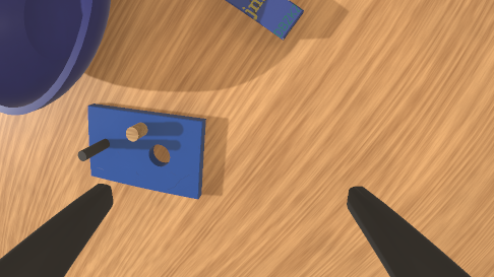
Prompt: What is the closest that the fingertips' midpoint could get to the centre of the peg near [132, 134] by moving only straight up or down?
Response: 3.0 inches

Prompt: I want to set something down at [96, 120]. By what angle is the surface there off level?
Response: 0°

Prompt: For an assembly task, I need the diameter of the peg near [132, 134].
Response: 0.4 inches

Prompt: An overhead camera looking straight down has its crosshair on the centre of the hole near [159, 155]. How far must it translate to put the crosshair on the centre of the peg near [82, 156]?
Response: 1.7 inches

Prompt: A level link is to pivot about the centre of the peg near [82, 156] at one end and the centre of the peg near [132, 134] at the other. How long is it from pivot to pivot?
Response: 1.3 inches

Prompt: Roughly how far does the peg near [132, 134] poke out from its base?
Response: 0.5 inches

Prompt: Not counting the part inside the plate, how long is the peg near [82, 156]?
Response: 1.1 inches

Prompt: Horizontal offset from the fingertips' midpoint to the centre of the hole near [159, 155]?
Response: 2.7 inches

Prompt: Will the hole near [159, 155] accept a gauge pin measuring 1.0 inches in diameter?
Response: no

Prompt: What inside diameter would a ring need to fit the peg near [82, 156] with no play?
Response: 0.3 inches

